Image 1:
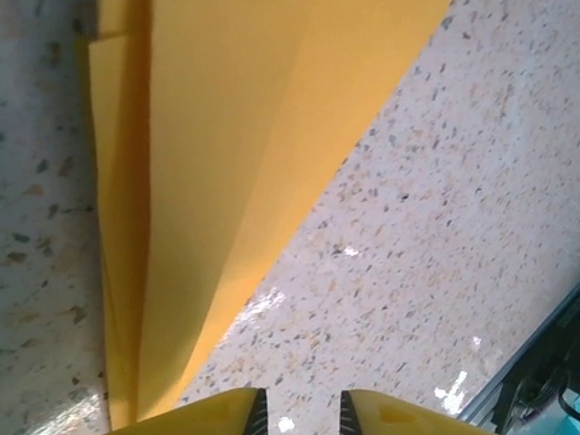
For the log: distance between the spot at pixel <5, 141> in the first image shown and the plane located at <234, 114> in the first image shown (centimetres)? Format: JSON {"result_cm": 3.7}
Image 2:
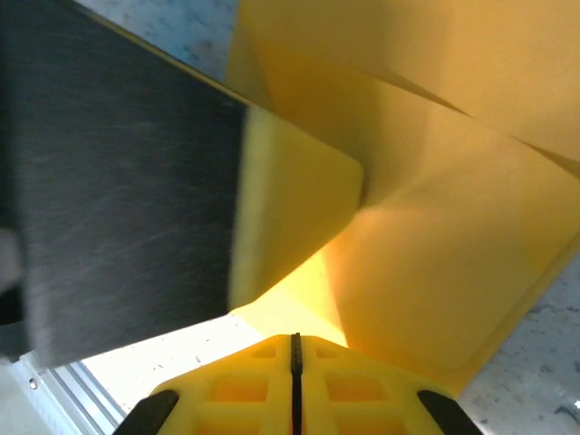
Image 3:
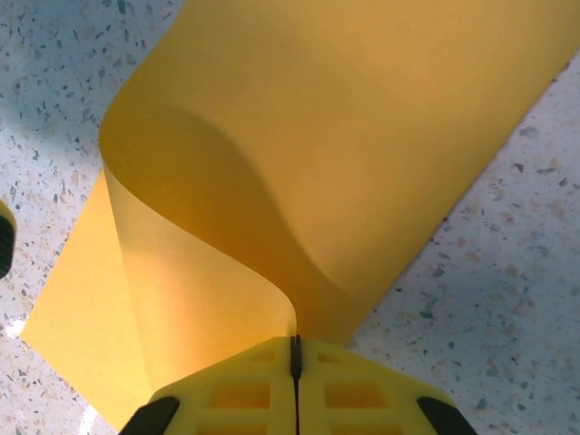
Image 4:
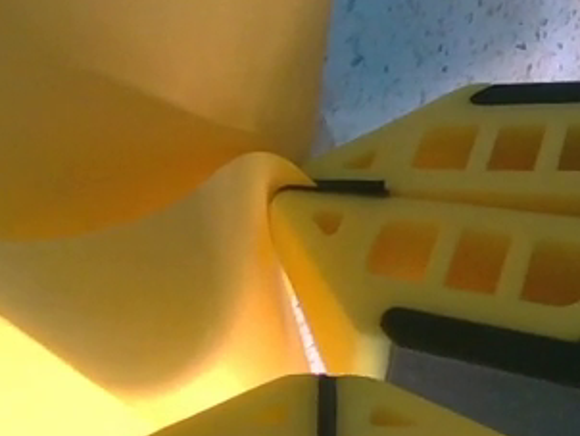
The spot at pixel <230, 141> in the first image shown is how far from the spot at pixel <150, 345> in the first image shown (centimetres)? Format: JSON {"result_cm": 4.2}
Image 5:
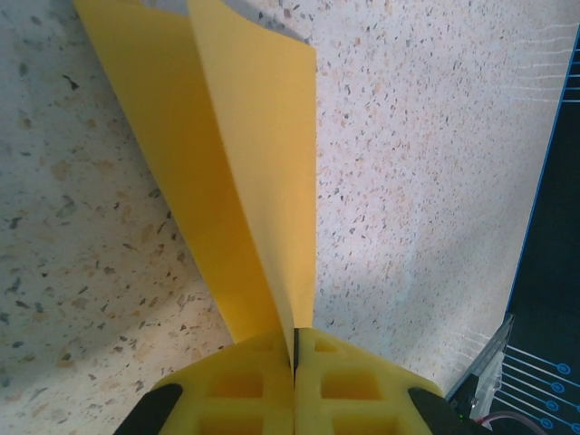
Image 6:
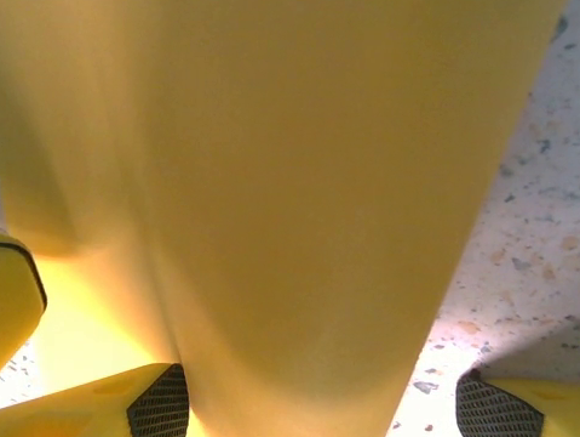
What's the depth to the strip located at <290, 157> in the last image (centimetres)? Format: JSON {"result_cm": 7.1}
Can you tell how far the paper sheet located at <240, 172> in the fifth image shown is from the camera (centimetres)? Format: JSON {"result_cm": 10.7}
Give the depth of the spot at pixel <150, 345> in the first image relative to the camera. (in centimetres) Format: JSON {"result_cm": 9.6}
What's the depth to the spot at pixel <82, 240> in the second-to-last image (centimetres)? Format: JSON {"result_cm": 8.5}
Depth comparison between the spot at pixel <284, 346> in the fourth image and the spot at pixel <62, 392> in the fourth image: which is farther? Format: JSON {"result": "spot at pixel <284, 346> in the fourth image"}
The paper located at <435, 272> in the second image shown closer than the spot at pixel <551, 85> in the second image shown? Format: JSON {"result": false}
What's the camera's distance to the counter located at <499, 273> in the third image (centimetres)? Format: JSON {"result_cm": 9.0}
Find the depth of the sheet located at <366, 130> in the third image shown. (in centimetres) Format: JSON {"result_cm": 9.5}
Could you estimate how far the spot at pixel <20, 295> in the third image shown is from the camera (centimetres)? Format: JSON {"result_cm": 14.2}
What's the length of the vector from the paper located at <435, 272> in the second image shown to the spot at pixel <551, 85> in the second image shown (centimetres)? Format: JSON {"result_cm": 4.3}
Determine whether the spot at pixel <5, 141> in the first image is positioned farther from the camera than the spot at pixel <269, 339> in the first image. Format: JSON {"result": false}
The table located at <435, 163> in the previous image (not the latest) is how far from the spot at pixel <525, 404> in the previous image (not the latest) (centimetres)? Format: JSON {"result_cm": 62.9}
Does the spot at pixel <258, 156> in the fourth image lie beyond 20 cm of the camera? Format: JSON {"result": false}
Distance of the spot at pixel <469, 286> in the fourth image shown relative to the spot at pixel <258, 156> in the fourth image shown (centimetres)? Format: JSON {"result_cm": 4.2}
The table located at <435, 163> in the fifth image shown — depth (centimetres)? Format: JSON {"result_cm": 22.7}
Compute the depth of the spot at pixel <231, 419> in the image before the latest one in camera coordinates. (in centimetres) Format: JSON {"result_cm": 5.8}
